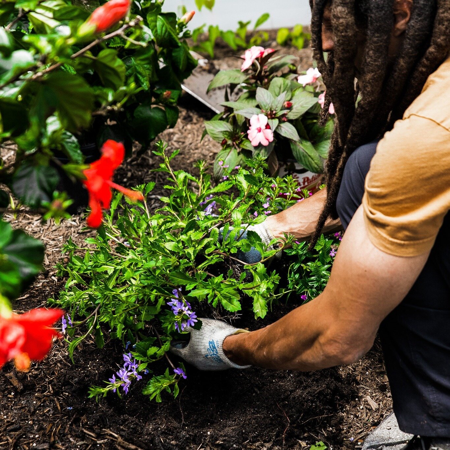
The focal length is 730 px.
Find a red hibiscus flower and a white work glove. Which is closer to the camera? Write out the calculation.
Red hibiscus flower: pixel (105, 182), depth: about 86.2 cm
White work glove: pixel (207, 346), depth: about 139.1 cm
Comparison: 86.2 < 139.1
Answer: red hibiscus flower
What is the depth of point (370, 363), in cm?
152.6
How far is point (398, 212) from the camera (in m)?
0.966
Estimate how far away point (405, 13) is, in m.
1.011
